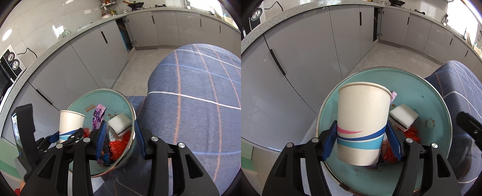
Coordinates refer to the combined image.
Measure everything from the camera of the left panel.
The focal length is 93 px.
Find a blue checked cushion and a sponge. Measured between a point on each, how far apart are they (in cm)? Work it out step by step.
Blue checked cushion: at (195, 98), depth ≈ 12.3 cm
Sponge: at (120, 124), depth ≈ 24.8 cm
Difference in the image plane ≈ 15.1 cm
Depth difference = 24.8 - 12.3 = 12.5 cm
Distance = √(difference in the image plane² + depth difference²) = √(15.1² + 12.5²) = 19.6 cm
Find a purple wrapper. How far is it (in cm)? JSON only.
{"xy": [98, 116], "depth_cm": 25.2}
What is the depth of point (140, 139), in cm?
8.2
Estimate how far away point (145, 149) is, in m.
0.07
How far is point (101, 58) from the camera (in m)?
0.85
